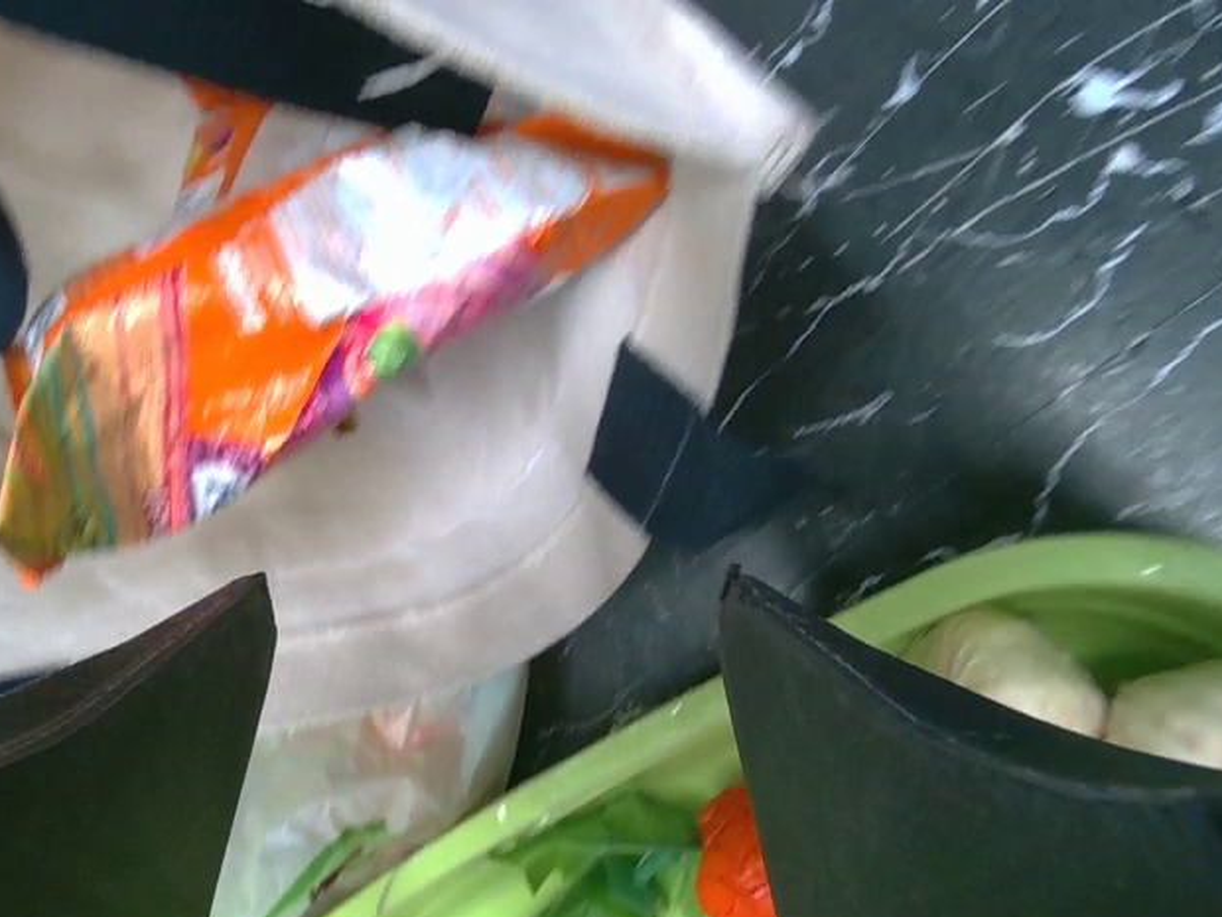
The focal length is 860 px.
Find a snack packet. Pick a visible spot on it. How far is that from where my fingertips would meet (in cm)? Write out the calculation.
Where the fingertips would meet: pixel (493, 592), depth ≈ 14.9 cm
Snack packet: pixel (298, 296), depth ≈ 16.1 cm
Forward = object depth − fingertip depth = 16.1 − 14.9 = 1.2 cm
Right of the fingertips ≈ -3.7 cm
Down from the fingertips ≈ -5.4 cm
Total distance = √(forward² + right² + down²) = √(1.2² + (-3.7)² + (-5.4)²) = 6.7 cm
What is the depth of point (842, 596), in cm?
24.8
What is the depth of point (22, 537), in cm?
15.4
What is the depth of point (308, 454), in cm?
25.3
